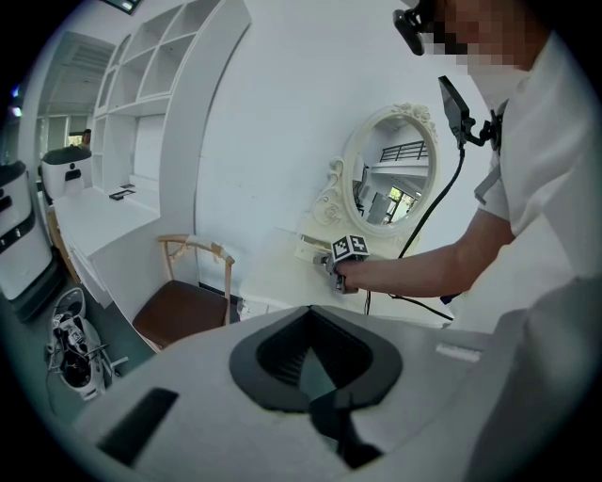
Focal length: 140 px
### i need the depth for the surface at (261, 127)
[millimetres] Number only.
582

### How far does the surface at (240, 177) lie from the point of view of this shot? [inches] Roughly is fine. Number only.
27

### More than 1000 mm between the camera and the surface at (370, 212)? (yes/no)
no

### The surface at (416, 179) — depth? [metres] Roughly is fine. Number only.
0.70

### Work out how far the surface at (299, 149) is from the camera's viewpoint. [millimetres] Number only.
627

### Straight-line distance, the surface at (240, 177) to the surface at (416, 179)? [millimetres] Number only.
1037

